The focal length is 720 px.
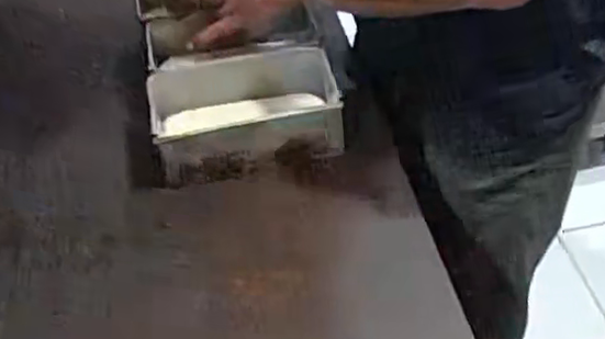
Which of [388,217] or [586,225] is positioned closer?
[388,217]

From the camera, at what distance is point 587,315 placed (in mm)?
1490

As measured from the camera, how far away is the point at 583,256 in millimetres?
1524

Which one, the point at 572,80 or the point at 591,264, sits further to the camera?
the point at 591,264

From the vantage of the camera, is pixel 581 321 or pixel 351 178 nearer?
pixel 351 178

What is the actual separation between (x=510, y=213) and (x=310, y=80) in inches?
10.89

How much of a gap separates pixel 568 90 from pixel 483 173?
13.0 cm

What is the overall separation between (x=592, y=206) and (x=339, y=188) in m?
1.011

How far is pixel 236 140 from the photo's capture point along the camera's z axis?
743 mm

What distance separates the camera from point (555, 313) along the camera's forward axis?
58.65 inches

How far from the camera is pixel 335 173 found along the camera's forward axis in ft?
2.580

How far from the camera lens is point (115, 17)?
2.791 ft

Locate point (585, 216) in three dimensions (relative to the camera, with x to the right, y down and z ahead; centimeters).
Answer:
(61.1, 10.2, 157.0)

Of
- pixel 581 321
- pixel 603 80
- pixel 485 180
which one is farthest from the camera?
pixel 581 321

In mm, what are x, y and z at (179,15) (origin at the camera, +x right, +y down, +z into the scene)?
(-144, -180, 845)

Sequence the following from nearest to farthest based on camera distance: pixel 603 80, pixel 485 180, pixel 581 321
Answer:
pixel 603 80 → pixel 485 180 → pixel 581 321

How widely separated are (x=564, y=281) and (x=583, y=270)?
0.047 m

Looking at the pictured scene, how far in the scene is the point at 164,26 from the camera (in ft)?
2.781

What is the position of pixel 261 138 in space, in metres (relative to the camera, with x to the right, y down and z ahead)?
(-0.042, -0.032, 0.748)

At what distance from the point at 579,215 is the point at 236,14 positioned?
1.067 m

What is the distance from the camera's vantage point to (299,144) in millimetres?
760

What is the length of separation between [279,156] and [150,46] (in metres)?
0.223

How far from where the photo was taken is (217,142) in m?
0.737
